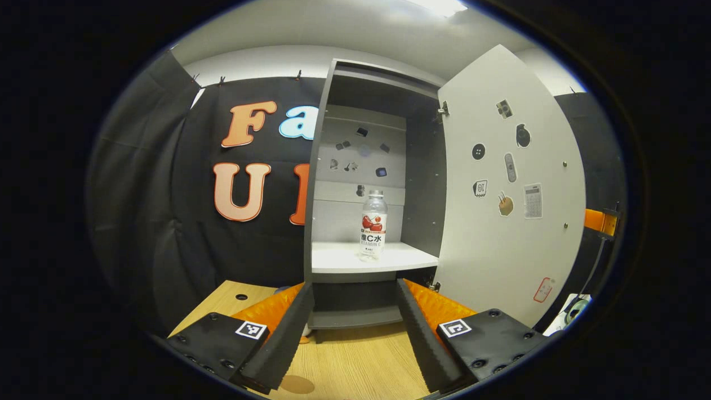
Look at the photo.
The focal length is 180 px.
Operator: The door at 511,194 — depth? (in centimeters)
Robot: 24.2
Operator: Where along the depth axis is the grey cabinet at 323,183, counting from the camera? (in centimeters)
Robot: 66.5
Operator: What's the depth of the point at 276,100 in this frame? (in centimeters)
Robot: 79.1
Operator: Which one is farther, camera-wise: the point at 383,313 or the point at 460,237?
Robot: point at 383,313
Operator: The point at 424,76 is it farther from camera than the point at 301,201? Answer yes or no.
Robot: No.
